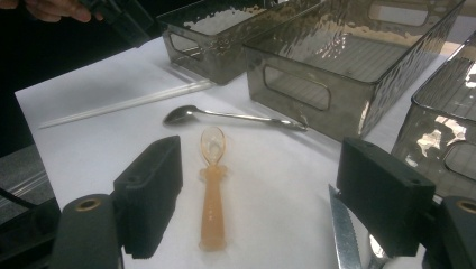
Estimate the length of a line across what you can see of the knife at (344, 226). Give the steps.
Real span ≈ 1.3 cm
Edge pixels: (333, 228), (351, 225)
Apparent span = √((351 − 333)² + (228 − 225)²) = 18 px
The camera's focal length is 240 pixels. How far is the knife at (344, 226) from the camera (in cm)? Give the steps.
Distance = focal length × real span / apparent span = 240 × 1.3 / 18 = 17.3 cm
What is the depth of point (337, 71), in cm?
35.3
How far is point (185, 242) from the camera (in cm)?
19.8
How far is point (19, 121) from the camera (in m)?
0.770
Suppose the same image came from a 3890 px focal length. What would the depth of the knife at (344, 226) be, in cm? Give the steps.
Distance = focal length × real span / apparent span = 3890 × 1.3 / 18 = 280.9 cm
